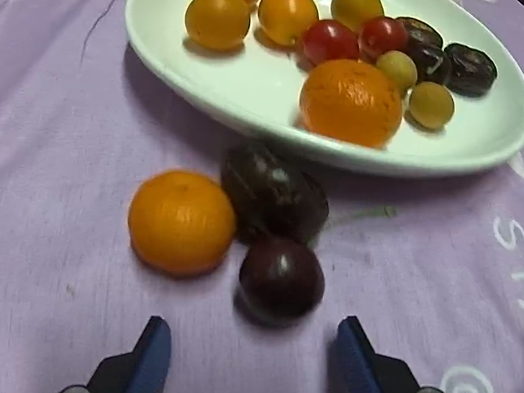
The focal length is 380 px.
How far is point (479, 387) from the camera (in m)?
0.12
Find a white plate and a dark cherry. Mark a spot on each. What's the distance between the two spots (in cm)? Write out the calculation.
White plate: pixel (190, 61), depth ≈ 19.1 cm
Dark cherry: pixel (282, 281), depth ≈ 11.6 cm
Gap in the image plane ≈ 11.4 cm
Depth gap = 19.1 − 11.6 = 7.5 cm
Total distance = √(gap in the image plane² + depth gap²) = √(11.4² + 7.5²) = 13.6 cm
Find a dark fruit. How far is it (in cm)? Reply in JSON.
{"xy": [271, 192], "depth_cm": 12.2}
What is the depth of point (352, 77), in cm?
14.3
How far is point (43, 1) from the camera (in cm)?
25.1
